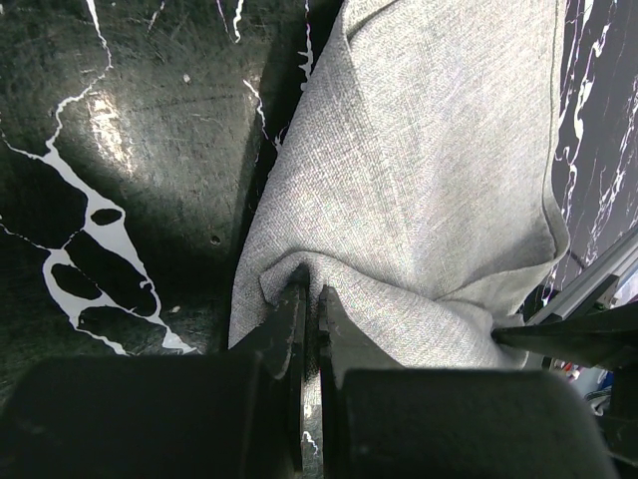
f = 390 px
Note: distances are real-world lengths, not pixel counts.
The spot at <35, 103> is how far from the spot at <582, 325>?

Approx. 280 mm

Let me know the depth of the spot at <74, 282>.

Approx. 105 mm

Which would the camera see as farther away: the spot at <35, 103> or the spot at <394, 190>?

The spot at <394, 190>

Depth of the spot at <255, 114> from the viewer?

Approx. 123 mm

